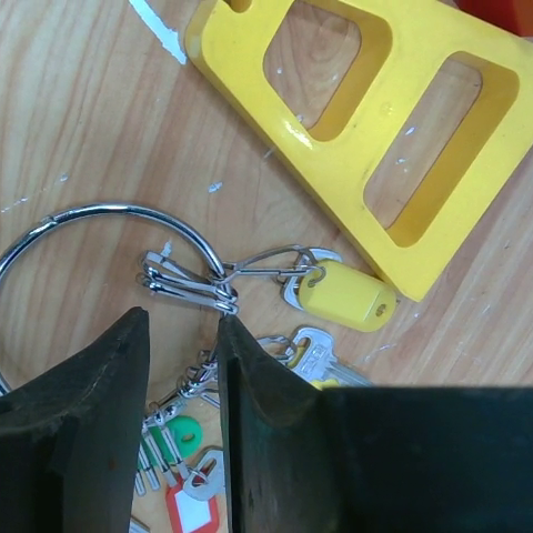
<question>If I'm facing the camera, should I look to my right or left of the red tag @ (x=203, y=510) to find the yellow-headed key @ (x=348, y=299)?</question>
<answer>left</answer>
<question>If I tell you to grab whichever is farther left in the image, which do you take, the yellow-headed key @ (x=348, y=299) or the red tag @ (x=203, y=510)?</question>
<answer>the red tag</answer>
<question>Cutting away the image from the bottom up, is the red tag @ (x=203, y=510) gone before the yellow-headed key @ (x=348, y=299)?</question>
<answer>yes</answer>
